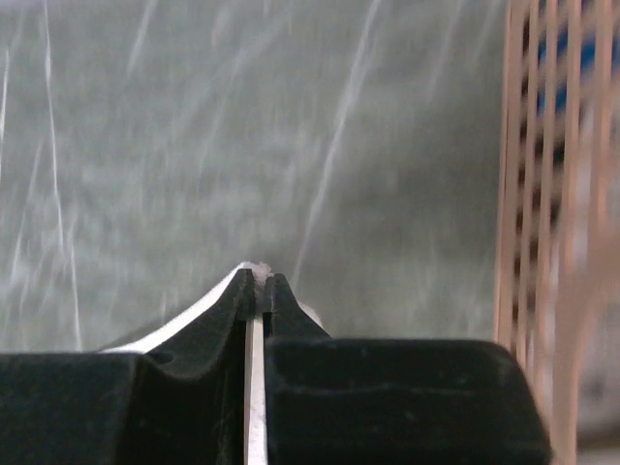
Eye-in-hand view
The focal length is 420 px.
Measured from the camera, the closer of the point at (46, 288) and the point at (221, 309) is the point at (221, 309).
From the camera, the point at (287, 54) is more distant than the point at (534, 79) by 6cm.
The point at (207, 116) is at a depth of 26cm.
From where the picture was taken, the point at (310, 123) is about 24cm away.
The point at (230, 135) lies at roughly 25cm from the camera.
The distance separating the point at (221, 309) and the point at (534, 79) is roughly 17cm.
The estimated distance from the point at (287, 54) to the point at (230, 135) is 6cm.
